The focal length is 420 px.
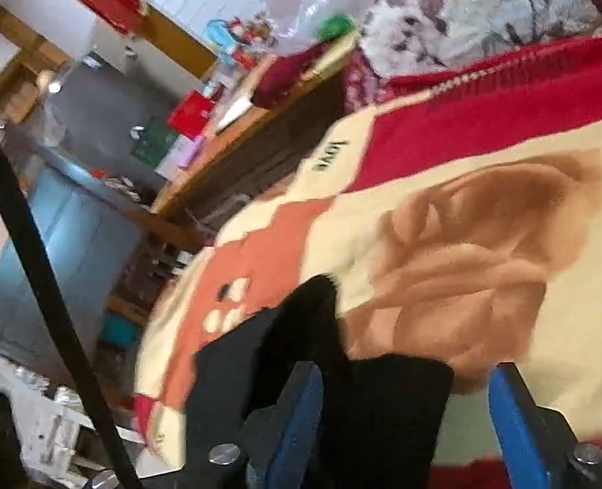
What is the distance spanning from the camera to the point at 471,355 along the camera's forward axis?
21.1 centimetres

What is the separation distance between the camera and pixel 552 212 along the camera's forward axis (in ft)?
0.693

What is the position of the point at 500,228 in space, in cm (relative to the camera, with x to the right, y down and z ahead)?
(12.2, -1.1, 23.6)

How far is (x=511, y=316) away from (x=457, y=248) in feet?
0.227

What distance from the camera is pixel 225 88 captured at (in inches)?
75.57

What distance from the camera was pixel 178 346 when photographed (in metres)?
0.592

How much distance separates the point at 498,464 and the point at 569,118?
0.239 metres

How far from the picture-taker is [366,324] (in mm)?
296

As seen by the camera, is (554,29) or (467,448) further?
(554,29)

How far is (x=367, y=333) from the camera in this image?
291 millimetres

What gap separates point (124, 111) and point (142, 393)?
109.28 inches

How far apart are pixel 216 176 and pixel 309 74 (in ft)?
1.932

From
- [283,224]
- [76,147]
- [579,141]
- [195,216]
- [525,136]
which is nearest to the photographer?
[579,141]

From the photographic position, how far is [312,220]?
40.3 centimetres

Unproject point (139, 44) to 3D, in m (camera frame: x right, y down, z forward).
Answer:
(-1.290, -1.478, 2.725)

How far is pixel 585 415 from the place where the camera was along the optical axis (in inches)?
5.53

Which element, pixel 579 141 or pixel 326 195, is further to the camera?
pixel 326 195

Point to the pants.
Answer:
(376, 451)
